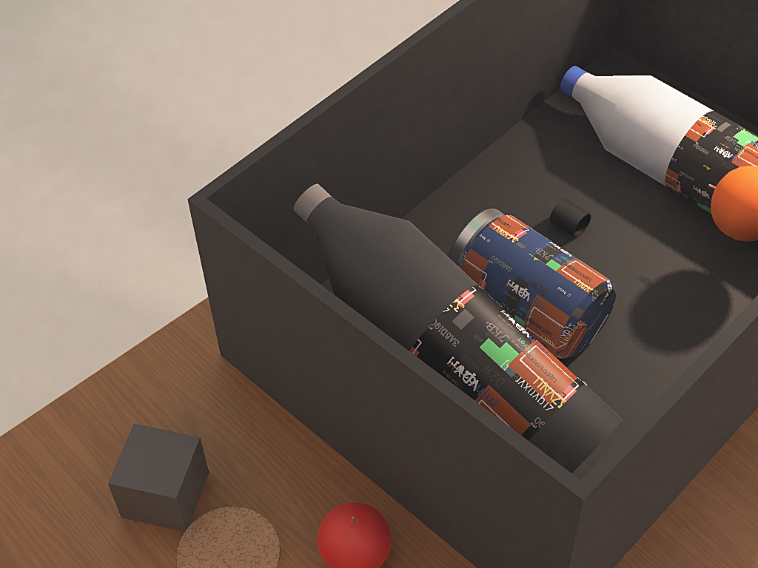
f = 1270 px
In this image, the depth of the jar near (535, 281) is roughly 114cm.
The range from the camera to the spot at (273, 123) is 262cm.
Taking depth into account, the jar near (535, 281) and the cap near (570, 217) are 14cm apart.
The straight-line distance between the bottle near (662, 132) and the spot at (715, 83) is 16cm.
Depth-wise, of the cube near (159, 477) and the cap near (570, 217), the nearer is the cube.
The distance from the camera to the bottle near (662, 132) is 125cm.
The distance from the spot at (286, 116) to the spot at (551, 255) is 155cm.
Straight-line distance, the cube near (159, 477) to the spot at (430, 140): 43cm.
